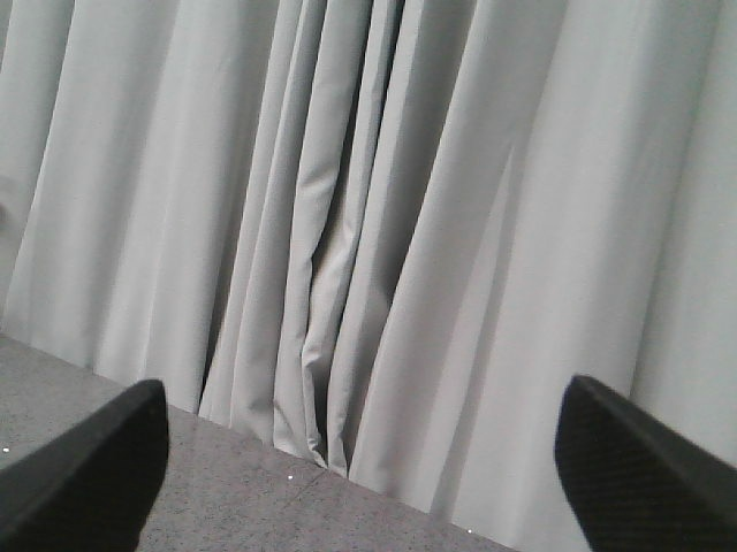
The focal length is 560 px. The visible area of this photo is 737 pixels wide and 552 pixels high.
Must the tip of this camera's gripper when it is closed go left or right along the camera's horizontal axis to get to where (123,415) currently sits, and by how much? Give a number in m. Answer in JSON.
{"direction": "left", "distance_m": 0.042}

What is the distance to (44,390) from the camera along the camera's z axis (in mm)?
744

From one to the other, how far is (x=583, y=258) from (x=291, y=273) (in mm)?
331

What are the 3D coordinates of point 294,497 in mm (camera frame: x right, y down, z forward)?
(-87, 259, 628)

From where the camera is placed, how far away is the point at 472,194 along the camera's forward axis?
2.120ft

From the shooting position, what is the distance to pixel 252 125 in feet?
2.528

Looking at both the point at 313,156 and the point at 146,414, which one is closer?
the point at 146,414

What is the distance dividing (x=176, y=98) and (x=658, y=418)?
721 millimetres

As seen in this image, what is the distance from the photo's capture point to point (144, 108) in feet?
2.720

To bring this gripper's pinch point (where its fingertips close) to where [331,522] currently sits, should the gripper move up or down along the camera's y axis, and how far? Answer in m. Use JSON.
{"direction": "down", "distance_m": 0.241}

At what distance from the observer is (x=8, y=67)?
0.848 m

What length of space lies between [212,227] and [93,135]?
232mm

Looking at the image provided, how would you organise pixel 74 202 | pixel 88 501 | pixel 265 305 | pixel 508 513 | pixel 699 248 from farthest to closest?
pixel 74 202
pixel 265 305
pixel 508 513
pixel 699 248
pixel 88 501

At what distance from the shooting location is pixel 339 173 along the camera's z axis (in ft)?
2.297

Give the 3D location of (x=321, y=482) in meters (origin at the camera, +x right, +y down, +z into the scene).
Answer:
(-0.060, 0.259, 0.670)

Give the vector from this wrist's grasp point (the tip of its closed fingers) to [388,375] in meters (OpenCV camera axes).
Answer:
(0.018, 0.100, 0.544)

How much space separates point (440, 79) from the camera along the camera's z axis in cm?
65.5

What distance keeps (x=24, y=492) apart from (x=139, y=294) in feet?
2.648

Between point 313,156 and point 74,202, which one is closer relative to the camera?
point 313,156

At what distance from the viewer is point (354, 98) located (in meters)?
0.687

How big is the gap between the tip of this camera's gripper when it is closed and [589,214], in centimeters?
53.1

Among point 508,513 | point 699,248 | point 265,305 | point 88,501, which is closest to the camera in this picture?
point 88,501

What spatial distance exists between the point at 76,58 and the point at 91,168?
15.4 centimetres

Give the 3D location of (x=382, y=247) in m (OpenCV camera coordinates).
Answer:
(0.012, -0.018, 0.653)

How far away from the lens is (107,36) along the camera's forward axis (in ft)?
2.605

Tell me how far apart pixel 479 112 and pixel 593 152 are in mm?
128

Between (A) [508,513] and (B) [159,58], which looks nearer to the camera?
(A) [508,513]
